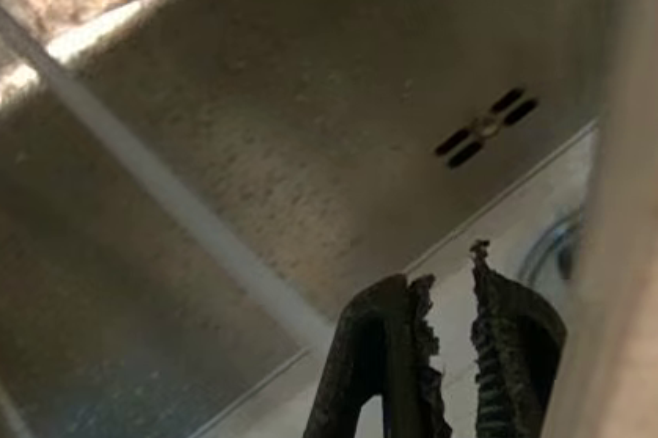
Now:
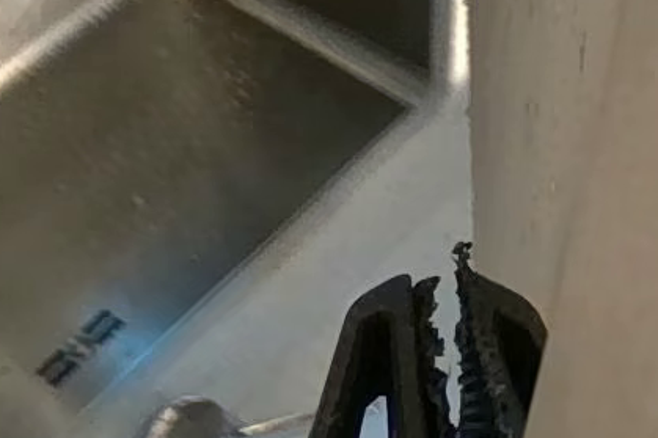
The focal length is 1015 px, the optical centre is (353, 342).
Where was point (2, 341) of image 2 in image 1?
[394, 119]
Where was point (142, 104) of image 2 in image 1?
out of view
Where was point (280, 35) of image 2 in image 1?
out of view
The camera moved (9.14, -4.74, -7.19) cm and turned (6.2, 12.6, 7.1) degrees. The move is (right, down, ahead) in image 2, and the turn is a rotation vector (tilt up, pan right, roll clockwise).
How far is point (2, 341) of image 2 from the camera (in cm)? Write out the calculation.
In image 1: (394, 119)
Lens distortion: small
Without the rotation = (394, 119) rotated by (-6.2, -12.6, -7.1) degrees = (149, 240)
Disparity in x = 149 − 2 = 147 px
Pixels from centre = 149 − 353 = -204 px
Depth = (focal length × move right − pixels from centre × move ahead) ÷ disparity = (1015 × 9.14 − (-204) × (-7.19)) ÷ 147 = (9277.1 − 1466.76) ÷ 147 = 7810.34 ÷ 147 = 53.1 cm
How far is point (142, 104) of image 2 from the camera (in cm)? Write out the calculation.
In image 1: out of view, so can't triangulate
Depth ≈ 59.4 cm
